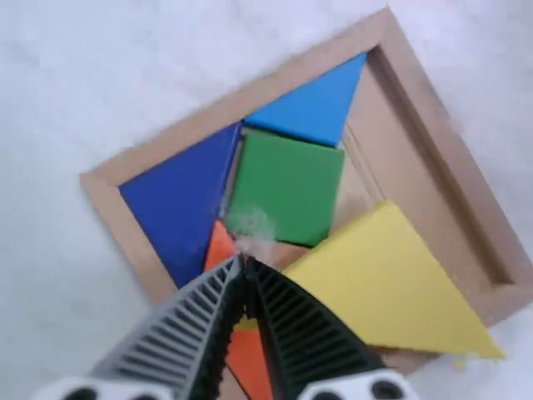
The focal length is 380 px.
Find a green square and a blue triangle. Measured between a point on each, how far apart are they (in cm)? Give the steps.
Green square: at (287, 177), depth ≈ 12.9 cm
Blue triangle: at (311, 112), depth ≈ 13.0 cm
Offset in the image plane ≈ 2.4 cm
Depth offset = 13.0 − 12.9 = 0.1 cm
Distance = √(offset in the image plane² + depth offset²) = √(2.4² + 0.1²) = 2.4 cm
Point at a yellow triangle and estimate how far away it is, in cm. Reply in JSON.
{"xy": [375, 272], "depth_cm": 12.6}
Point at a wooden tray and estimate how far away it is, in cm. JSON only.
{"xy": [408, 158], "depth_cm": 13.8}
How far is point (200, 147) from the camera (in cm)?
13.0
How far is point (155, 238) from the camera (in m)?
0.13
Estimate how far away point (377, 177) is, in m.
0.14
